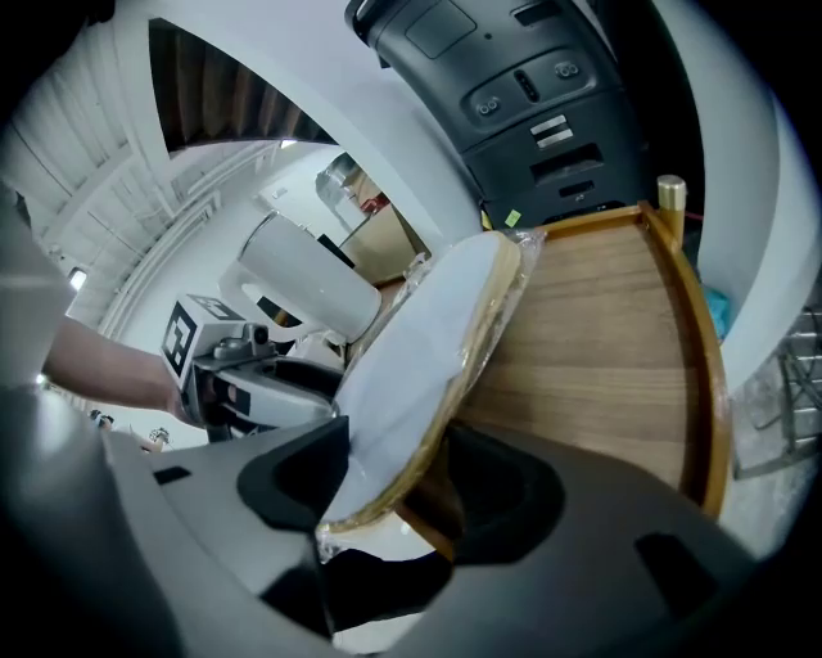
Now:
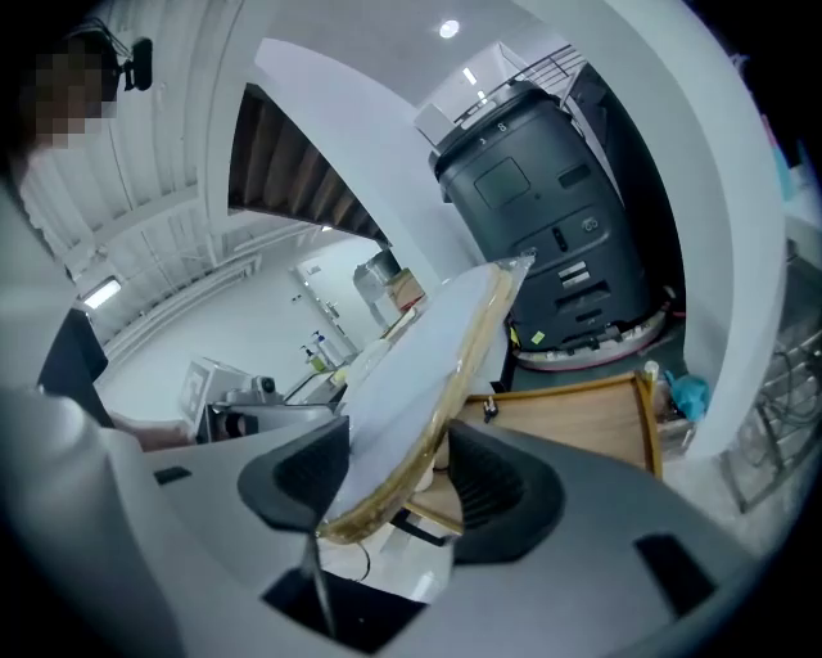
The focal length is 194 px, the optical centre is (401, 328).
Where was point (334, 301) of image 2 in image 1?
[307, 222]
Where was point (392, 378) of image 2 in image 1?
moved
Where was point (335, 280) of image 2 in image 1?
[304, 198]
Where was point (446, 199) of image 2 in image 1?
[383, 64]
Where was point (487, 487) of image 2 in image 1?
on the gripper
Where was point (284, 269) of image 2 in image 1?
[247, 198]
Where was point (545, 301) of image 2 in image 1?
[517, 169]
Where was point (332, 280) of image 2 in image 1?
[300, 199]
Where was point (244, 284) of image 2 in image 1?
[209, 226]
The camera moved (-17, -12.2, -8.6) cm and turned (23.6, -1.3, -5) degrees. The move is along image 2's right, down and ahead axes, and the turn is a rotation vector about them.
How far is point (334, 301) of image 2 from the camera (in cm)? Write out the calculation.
In image 1: (307, 222)
Lens distortion: too large to triangulate
Estimated depth ≈ 351.7 cm
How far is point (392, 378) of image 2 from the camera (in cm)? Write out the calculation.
In image 1: it moved, so can't triangulate
Estimated depth ≈ 10.8 cm
